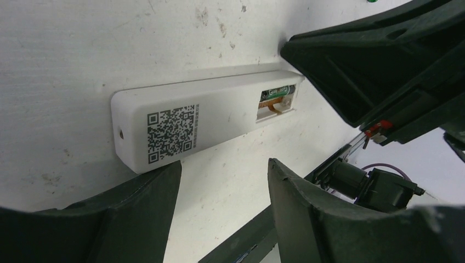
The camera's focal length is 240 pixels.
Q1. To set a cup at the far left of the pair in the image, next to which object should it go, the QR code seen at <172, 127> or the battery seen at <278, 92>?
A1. The QR code

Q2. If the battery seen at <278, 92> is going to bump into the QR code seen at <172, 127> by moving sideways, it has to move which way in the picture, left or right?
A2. Left

